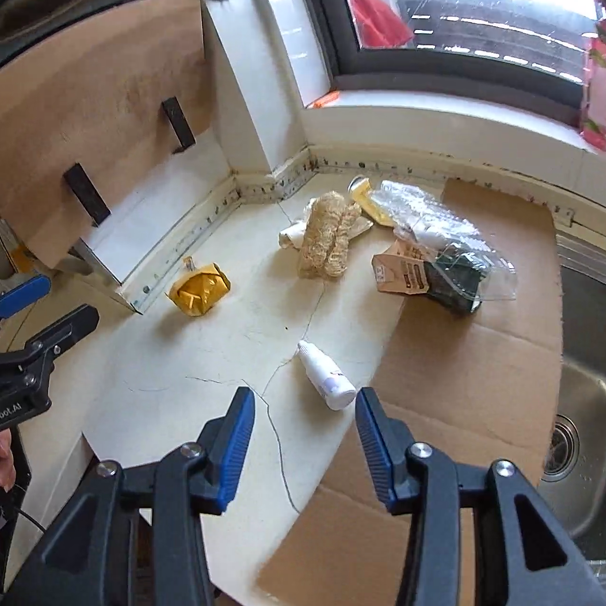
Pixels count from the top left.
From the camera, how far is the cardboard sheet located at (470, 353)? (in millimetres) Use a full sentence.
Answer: Along the camera's viewing axis, the cardboard sheet located at (470, 353) is 214 millimetres out.
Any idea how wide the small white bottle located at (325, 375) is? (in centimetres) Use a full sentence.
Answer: The physical width of the small white bottle located at (325, 375) comes out to 2.5 centimetres.
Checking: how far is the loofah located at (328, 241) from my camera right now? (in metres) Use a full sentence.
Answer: The estimated depth of the loofah located at (328, 241) from the camera is 0.269 metres.
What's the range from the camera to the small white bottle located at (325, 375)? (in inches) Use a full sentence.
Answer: Along the camera's viewing axis, the small white bottle located at (325, 375) is 8.7 inches out.
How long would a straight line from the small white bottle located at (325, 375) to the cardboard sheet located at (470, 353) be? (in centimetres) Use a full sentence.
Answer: The distance from the small white bottle located at (325, 375) to the cardboard sheet located at (470, 353) is 12.4 centimetres.
